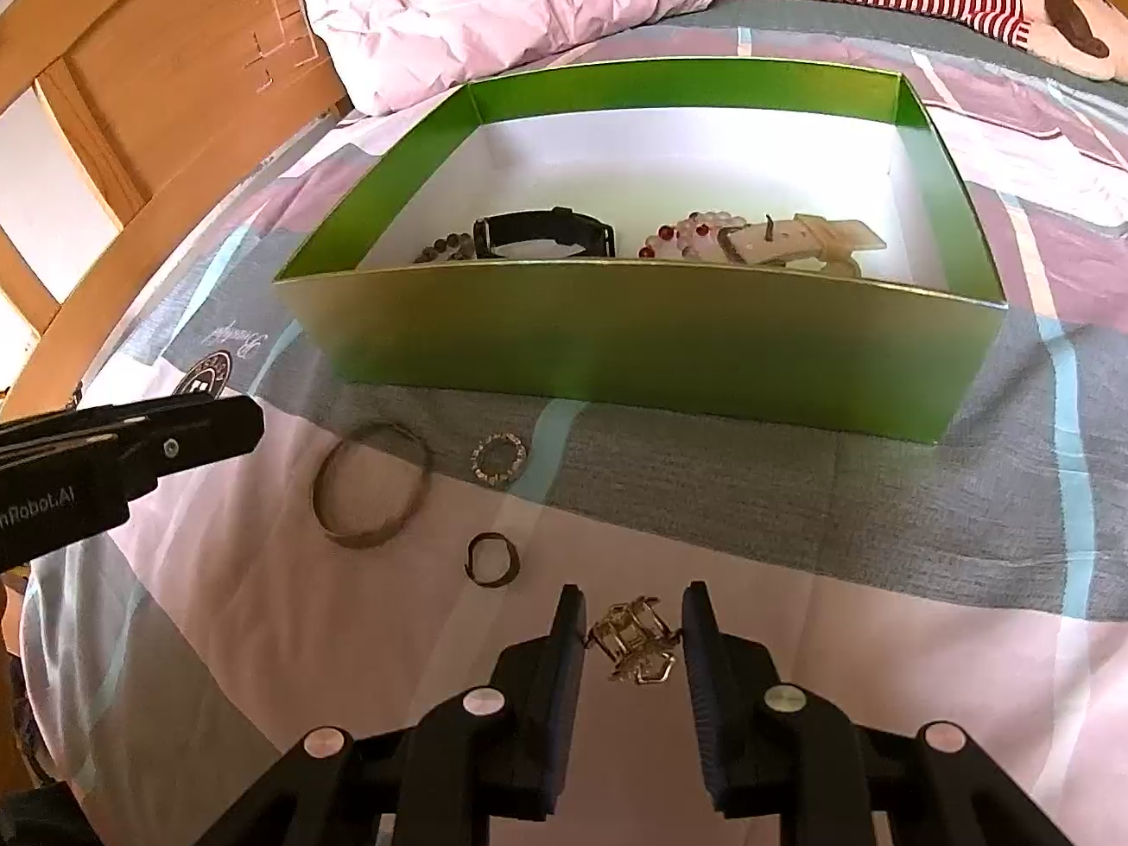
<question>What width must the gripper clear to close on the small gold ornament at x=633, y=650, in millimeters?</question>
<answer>Maybe 17 mm.</answer>
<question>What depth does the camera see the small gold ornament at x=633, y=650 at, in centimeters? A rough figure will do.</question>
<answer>12 cm from the camera.</answer>
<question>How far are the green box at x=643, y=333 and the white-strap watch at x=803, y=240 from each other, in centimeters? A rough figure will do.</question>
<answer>My estimate is 6 cm.</answer>
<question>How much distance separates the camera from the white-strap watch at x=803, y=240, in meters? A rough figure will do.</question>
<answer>I'd say 0.16 m.</answer>
